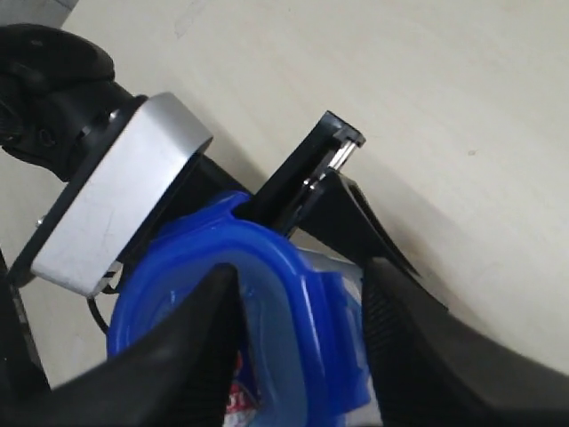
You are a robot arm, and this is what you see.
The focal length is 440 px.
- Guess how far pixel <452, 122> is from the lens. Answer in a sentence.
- That's 0.247 meters.
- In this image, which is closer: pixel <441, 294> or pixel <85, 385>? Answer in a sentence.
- Pixel <85, 385> is closer.
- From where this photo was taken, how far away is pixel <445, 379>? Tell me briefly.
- Roughly 0.063 meters from the viewpoint.
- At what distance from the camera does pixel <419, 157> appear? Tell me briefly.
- About 0.253 meters from the camera.
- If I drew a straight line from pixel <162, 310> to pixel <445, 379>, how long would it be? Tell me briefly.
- About 0.106 meters.
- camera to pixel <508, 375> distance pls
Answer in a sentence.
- I'd say 0.063 meters.
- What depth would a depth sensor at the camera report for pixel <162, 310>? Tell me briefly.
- Depth: 0.147 meters.
